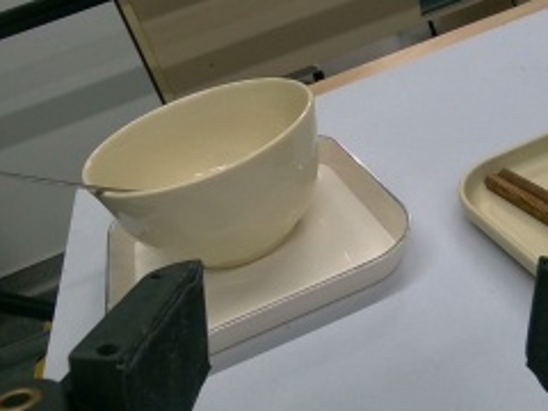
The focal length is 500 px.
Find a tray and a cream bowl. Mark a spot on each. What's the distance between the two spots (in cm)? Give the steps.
Tray: at (339, 254), depth ≈ 25.1 cm
Cream bowl: at (174, 151), depth ≈ 29.6 cm
Difference across the image ≈ 11.5 cm
Depth difference = 29.6 - 25.1 = 4.5 cm
Total distance = √(difference across the image² + depth difference²) = √(11.5² + 4.5²) = 12.3 cm
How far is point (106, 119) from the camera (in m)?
1.31
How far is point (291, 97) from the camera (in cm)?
26.7
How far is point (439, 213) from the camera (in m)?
0.26
